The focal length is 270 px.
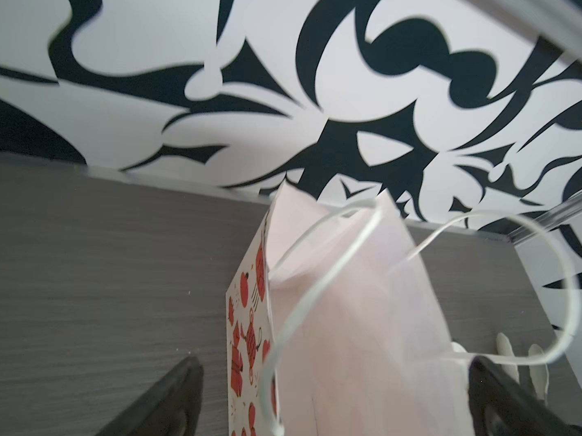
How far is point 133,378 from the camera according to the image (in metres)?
0.344

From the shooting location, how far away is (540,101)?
1.282 ft

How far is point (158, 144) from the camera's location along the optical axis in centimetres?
44.9

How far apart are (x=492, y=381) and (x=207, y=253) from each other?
0.411m

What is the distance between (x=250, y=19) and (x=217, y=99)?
11.0 centimetres

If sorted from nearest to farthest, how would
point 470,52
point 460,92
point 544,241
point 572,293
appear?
point 470,52, point 460,92, point 572,293, point 544,241

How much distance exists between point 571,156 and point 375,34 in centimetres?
52.4

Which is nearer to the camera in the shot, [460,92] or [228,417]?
[228,417]

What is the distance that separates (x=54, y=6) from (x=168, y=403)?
384mm

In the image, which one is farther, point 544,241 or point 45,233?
point 544,241

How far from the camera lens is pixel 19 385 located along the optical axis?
0.319 meters

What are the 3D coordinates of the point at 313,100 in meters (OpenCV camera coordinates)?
(0.035, -0.158, 0.392)

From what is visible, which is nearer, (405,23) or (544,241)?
(405,23)

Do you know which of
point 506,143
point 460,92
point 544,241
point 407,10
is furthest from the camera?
point 544,241

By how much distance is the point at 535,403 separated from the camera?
0.063 meters

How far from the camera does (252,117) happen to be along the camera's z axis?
41.5cm

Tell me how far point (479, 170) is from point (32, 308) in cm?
72.4

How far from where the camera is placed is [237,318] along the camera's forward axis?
12.85 inches

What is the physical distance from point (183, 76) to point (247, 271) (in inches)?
9.63

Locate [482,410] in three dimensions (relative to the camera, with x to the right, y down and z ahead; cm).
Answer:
(6.1, 5.7, 7.8)

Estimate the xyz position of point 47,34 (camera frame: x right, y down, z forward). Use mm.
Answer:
(-251, -181, 330)

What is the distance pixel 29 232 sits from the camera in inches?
15.37

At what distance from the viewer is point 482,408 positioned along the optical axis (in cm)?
7.9
